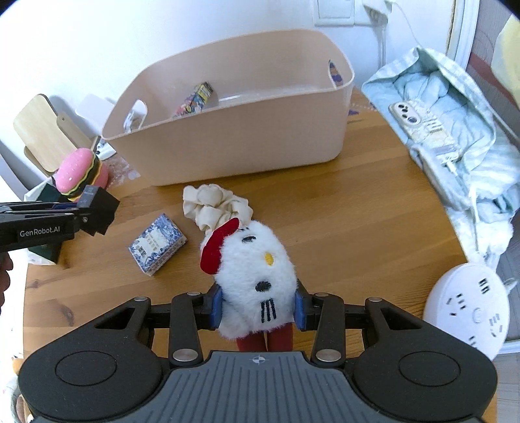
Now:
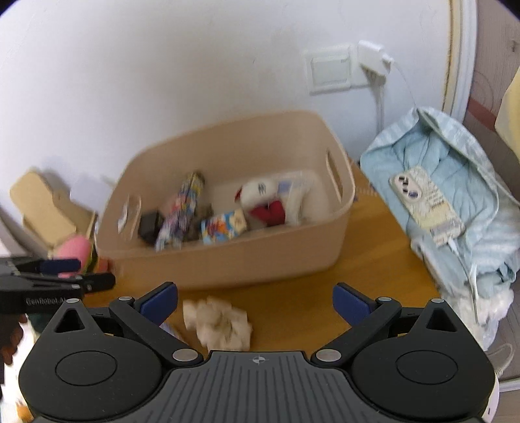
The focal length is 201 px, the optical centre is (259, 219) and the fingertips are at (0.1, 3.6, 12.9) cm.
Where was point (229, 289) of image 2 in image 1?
[230, 178]
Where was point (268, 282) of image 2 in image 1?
[268, 173]
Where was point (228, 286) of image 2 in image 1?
[229, 176]
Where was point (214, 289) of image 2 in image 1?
[214, 178]
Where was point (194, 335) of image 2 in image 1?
[193, 223]
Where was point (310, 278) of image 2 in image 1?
[310, 171]
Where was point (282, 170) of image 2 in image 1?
[287, 83]
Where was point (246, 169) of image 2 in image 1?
[253, 82]
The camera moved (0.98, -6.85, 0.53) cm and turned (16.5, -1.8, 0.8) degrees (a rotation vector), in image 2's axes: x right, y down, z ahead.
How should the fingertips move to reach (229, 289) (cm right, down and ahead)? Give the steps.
Match in image 1: (230, 178)
Lens distortion: too large to triangulate
Depth by eye ≈ 25.4 cm
Right of the camera ≈ -4.0 cm
Down from the camera ≈ 9.3 cm
Offset = (right, down, depth) - fingertips = (-4.0, 9.3, 25.4) - (0.1, 3.6, 12.9) = (-4.1, 5.7, 12.5) cm
Between the fingers? no
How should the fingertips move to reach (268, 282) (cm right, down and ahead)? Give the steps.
Match in image 1: (268, 173)
Lens distortion: too large to triangulate
Depth by eye ≈ 25.0 cm
Right of the camera ≈ 1.2 cm
Down from the camera ≈ 8.1 cm
Offset = (right, down, depth) - fingertips = (1.2, 8.1, 25.0) - (0.1, 3.6, 12.9) = (1.1, 4.5, 12.1) cm
Between the fingers? no
